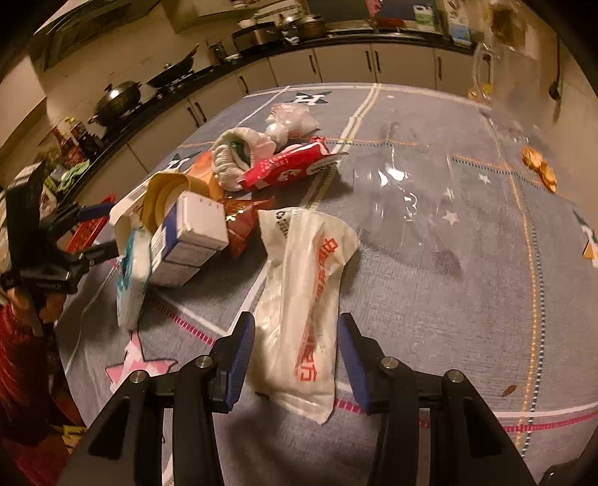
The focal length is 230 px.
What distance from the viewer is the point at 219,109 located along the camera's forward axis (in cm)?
103.8

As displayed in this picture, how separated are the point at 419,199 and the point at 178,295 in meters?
0.218

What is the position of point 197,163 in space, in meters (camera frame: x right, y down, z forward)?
(-0.123, -0.119, 0.254)

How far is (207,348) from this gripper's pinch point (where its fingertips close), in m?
0.069

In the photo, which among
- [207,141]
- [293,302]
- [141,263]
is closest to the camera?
[293,302]

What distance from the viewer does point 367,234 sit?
162mm

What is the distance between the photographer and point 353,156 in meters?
0.219

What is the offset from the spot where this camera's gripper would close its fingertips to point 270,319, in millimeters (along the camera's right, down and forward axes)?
(-15, -1, 1)

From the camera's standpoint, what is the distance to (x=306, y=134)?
0.865 feet

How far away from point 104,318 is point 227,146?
0.753ft

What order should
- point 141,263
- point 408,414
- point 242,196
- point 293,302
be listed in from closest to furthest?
point 408,414 → point 293,302 → point 141,263 → point 242,196

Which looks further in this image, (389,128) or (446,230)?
(389,128)

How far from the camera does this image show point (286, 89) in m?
0.426

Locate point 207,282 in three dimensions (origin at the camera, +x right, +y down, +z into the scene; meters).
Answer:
(-0.070, 0.020, 0.175)

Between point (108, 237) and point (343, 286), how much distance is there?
34.7cm

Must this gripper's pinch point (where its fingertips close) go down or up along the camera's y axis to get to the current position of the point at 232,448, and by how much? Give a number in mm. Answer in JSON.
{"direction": "down", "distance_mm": 80}

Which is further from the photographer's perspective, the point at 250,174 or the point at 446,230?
the point at 250,174

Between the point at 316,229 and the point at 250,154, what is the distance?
12.9 centimetres

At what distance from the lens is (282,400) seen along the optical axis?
0.369ft

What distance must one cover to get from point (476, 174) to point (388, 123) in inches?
5.32

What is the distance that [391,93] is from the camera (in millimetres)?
311

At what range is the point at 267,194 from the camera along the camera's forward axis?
0.705 ft

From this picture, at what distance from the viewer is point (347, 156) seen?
0.724ft

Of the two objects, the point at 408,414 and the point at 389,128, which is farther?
the point at 389,128

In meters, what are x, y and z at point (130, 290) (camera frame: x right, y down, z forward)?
(-0.124, 0.025, 0.140)

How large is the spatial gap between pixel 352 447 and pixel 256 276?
132mm

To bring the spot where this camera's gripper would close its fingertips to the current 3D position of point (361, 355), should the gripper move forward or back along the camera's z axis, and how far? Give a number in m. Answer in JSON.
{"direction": "back", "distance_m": 0.048}
